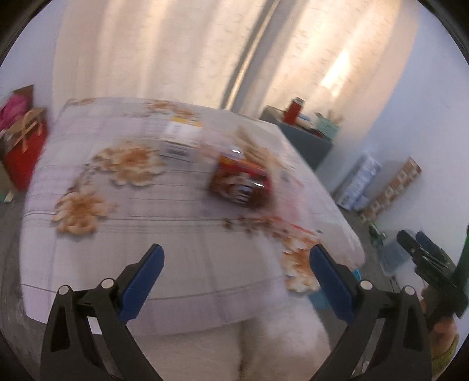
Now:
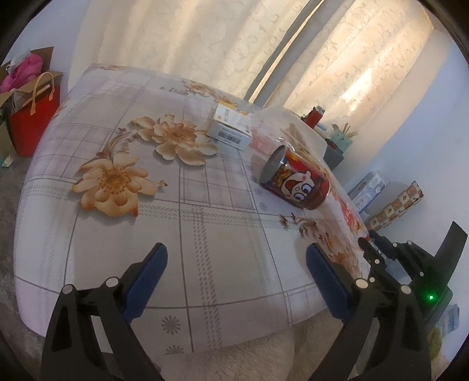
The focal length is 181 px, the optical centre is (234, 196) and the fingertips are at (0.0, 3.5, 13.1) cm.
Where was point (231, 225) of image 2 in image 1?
[171, 233]
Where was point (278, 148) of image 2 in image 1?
[219, 154]
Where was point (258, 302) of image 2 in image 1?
[190, 300]
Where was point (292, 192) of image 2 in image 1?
[233, 196]
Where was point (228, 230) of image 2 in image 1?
[166, 238]
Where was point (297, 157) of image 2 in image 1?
[233, 161]
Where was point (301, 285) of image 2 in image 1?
[242, 284]
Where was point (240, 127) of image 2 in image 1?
[187, 141]
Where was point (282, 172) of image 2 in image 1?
[217, 178]
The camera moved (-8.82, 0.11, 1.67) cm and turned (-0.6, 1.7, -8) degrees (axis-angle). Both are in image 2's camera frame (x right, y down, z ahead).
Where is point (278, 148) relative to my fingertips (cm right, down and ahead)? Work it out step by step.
Same point in image 1: (219, 154)
Lens distortion: small
Without the rotation = (219, 154) rotated by (0.6, -1.7, 8) degrees = (220, 150)
Shift in x = 220 − 278 = -58 px
Pixels from centre = 220 − 234 = -14 px
Depth = (focal length × move right − pixels from centre × move ahead) / shift = (181 × (-8.82) − (-14) × 1.67) / (-58) = (-1596.42 − (-23.38)) / (-58) = -1573.04 / (-58) = 27.1 cm
Right of the camera ≈ 6.9 cm
Down from the camera ≈ -7.7 cm
From the fingertips = (right, down, depth) − fingertips = (6.9, -7.7, 27.1) − (0.0, 3.5, 13.1) = (6.9, -11.2, 14.0) cm
Between the fingers? no
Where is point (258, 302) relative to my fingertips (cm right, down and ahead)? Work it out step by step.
Same point in image 1: (190, 300)
Lens distortion: too large to triangulate
Depth ≈ 14.7 cm
Right of the camera ≈ 2.3 cm
Down from the camera ≈ 9.9 cm
From the fingertips = (right, down, depth) − fingertips = (2.3, 9.9, 14.7) − (0.0, 3.5, 13.1) = (2.3, 6.4, 1.6) cm
Between the fingers? no
